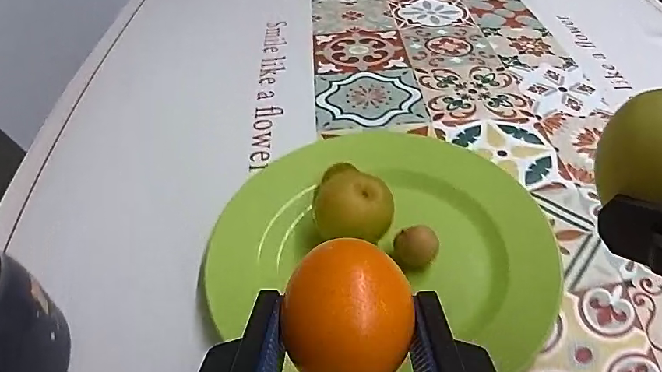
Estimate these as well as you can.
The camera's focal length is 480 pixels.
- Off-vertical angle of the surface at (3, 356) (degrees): 2
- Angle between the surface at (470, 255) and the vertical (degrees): 88
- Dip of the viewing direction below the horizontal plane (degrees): 45
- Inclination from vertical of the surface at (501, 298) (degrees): 66
